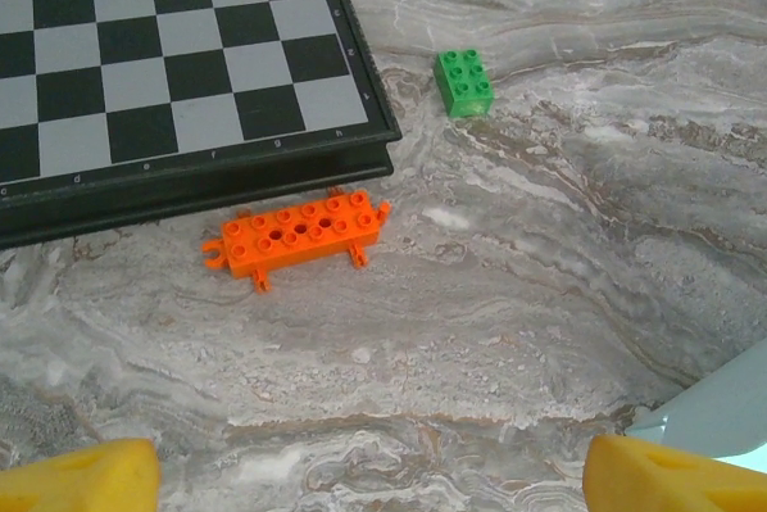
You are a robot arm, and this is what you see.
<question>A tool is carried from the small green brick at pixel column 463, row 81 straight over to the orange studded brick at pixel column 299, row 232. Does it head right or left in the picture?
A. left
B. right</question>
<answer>A</answer>
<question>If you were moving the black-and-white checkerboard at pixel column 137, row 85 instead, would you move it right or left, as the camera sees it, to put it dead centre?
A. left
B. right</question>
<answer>B</answer>
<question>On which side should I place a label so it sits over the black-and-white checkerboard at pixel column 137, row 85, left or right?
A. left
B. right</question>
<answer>A</answer>
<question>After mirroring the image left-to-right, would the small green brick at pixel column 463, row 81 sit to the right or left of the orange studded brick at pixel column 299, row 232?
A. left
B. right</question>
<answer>A</answer>
